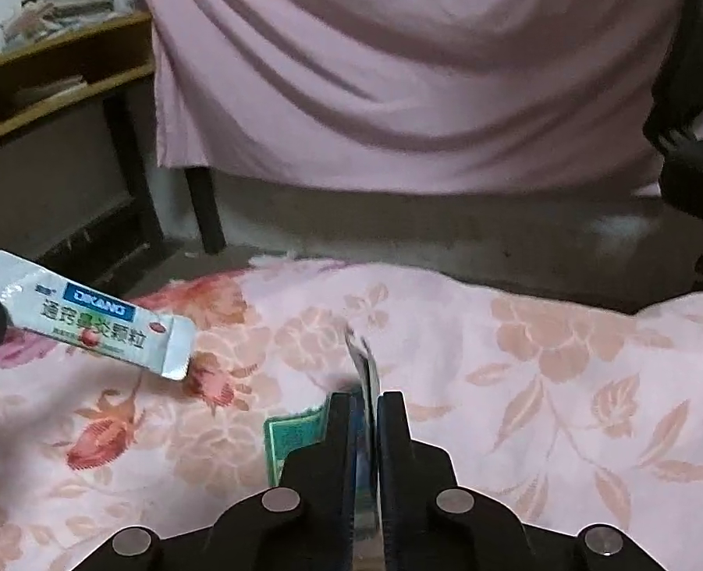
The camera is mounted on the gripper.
Q: If I'm looking through this camera, how far away is pixel x=238, y=483?
A: 16.4 centimeters
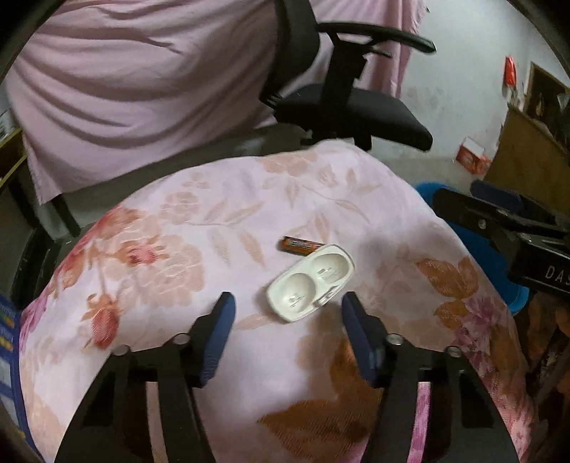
Q: If I'm looking through this camera, how far away is pixel x=360, y=315?
A: 9.1 centimeters
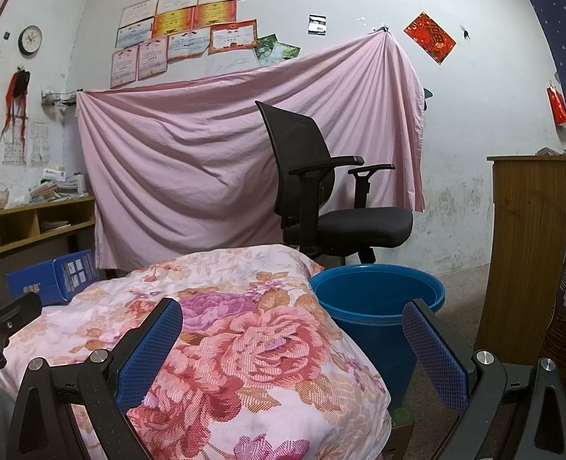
Q: If I'm looking through this camera, how far away is pixel x=466, y=251?
A: 143.9 centimeters
